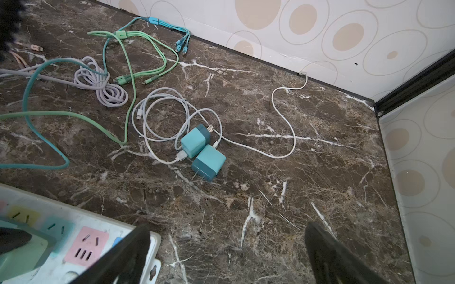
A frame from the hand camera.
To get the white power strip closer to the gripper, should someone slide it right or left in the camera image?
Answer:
Right.
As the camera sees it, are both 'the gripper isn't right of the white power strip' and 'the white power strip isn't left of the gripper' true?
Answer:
No.
